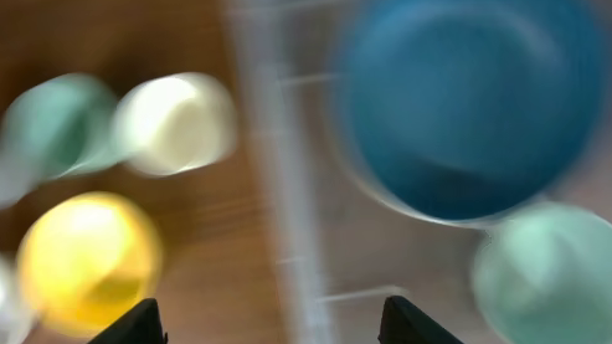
Estimate how far the green cup at (558, 272) sits to the left or right of the gripper tips.
A) left: 25.0 cm
B) right: 25.0 cm
-> B
Looking at the image, how far left or right of the fingertips is the yellow bowl at (90, 256)?
A) left: 18.5 cm
B) right: 18.5 cm
-> A
Give me the range from the camera to the yellow bowl at (90, 256).
A) 26.3 cm
B) 39.6 cm
C) 17.5 cm
-> B
How far in front of the tool tip does the green cup at (558, 272) sit along the gripper's pointing direction, ignoring sideways offset?
A) 35.4 cm
B) 12.6 cm
C) 7.5 cm
D) 21.1 cm
-> D
